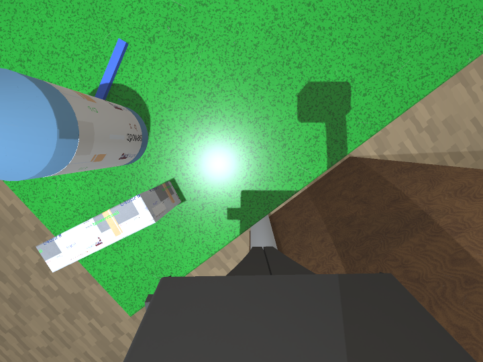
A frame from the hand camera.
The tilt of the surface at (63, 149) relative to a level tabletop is 90°.
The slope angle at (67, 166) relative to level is 90°.
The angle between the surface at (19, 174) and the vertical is 31°.
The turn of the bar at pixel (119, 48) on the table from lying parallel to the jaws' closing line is 61°.
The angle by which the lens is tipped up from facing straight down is 9°.
